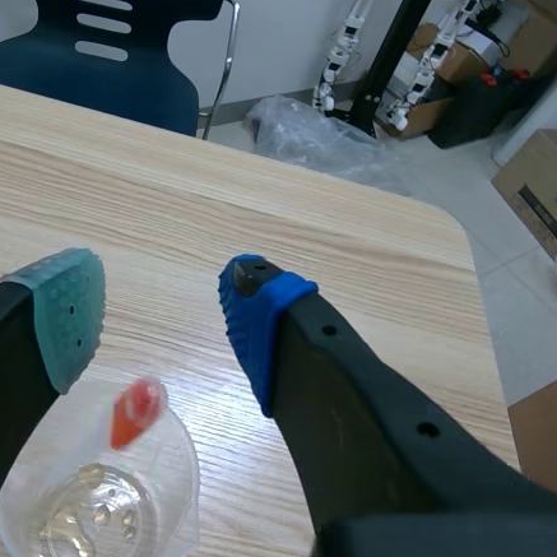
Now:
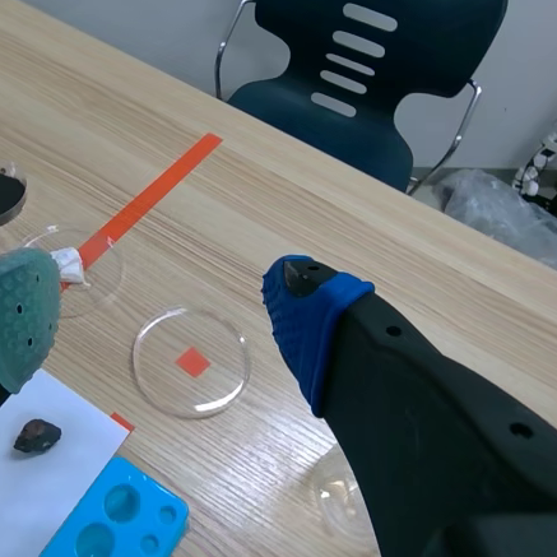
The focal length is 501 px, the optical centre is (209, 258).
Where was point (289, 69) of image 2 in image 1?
[42, 18]
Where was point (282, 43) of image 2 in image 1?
out of view
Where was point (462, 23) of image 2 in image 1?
out of view
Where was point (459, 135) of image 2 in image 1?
[229, 57]
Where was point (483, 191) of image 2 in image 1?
[287, 115]
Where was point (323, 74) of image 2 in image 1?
[80, 18]
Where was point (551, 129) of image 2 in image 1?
[331, 43]
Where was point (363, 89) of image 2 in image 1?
[128, 28]
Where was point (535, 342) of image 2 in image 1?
[308, 257]
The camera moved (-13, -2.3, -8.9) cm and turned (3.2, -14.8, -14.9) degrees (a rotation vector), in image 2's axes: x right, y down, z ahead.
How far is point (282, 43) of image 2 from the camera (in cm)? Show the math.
Same point in image 1: out of view, so can't triangulate
Estimated depth ~ 117.1 cm
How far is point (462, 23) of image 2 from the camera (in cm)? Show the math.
Same point in image 1: out of view, so can't triangulate
Estimated depth ~ 86.8 cm
